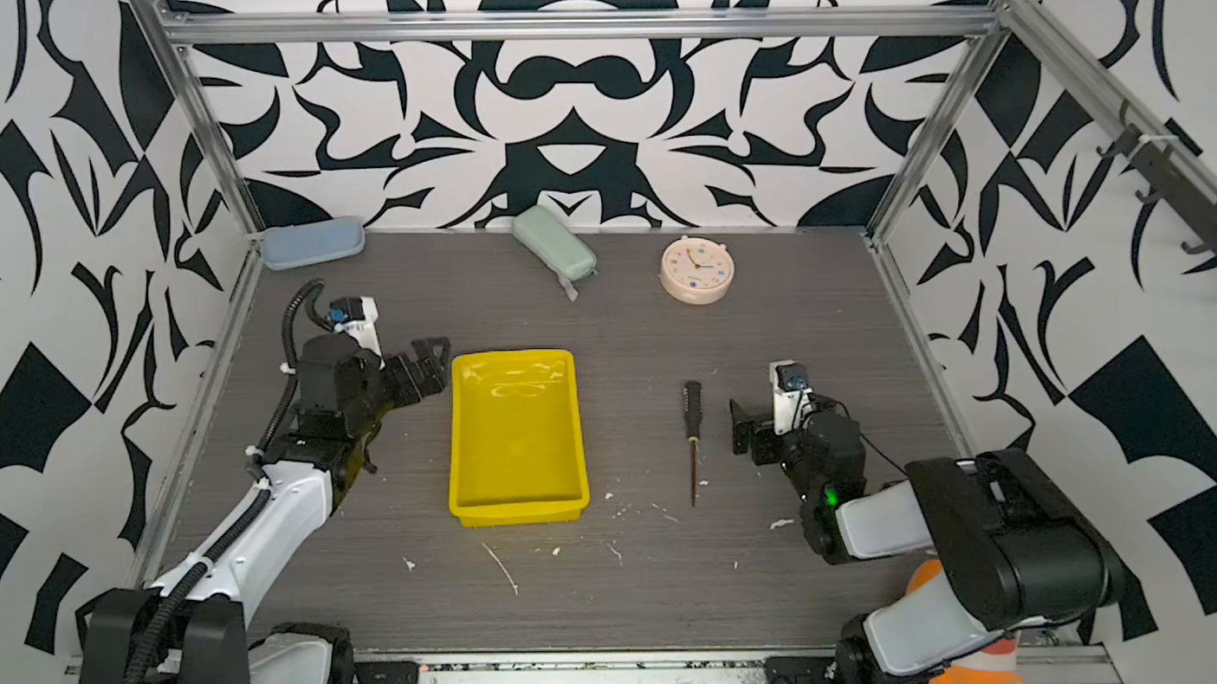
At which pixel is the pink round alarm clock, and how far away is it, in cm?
(695, 270), 114.2 cm
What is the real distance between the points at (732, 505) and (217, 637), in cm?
68.3
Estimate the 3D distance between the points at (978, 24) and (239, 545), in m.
1.14
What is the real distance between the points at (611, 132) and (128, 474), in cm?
89.7
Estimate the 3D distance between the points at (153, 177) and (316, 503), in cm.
64.3
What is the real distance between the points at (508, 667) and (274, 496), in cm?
40.3
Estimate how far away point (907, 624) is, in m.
0.60
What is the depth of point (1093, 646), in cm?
80.3
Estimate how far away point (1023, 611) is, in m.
0.46
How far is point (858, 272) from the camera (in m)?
1.21
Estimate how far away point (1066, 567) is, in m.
0.46
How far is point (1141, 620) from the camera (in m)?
0.73
